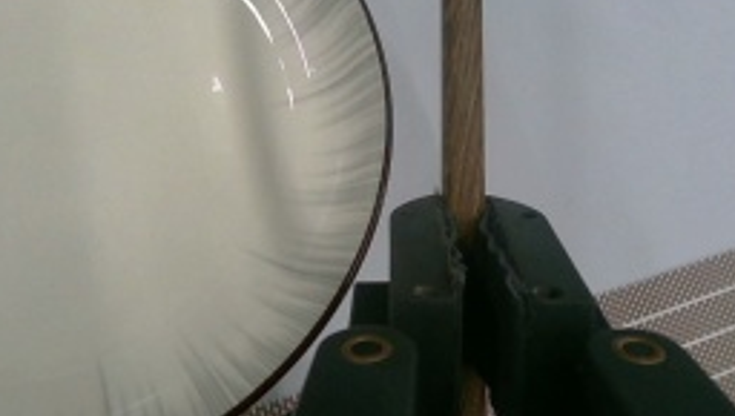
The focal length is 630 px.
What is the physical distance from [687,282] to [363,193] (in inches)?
5.03

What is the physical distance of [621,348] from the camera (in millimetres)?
69

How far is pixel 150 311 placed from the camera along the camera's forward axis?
6.42 inches

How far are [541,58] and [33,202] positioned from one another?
171 millimetres

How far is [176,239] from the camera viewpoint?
0.17m

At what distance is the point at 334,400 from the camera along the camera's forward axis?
6.2 centimetres

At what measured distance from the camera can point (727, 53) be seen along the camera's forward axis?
9.72 inches

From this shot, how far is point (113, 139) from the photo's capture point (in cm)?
17.7

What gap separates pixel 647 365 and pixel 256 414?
0.422ft

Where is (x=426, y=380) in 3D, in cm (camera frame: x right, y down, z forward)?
(0.7, 2.1, 7.4)

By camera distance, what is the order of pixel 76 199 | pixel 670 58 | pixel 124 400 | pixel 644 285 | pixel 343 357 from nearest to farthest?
pixel 343 357, pixel 124 400, pixel 76 199, pixel 644 285, pixel 670 58

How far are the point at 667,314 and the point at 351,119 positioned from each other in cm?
12.7

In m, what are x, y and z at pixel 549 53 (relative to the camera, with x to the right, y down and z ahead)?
(0.068, -0.058, 0.229)

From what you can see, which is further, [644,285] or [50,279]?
[644,285]

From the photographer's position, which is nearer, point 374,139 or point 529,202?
point 374,139

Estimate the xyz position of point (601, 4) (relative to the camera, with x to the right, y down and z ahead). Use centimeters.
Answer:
(9.3, -8.1, 24.1)

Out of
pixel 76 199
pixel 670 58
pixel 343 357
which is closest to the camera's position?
pixel 343 357

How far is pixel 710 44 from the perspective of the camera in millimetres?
246

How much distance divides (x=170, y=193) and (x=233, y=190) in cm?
1.7

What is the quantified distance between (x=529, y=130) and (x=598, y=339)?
0.16 meters

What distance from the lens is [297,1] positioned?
0.602 feet

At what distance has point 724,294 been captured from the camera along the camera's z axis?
0.21m

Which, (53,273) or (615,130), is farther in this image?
(615,130)
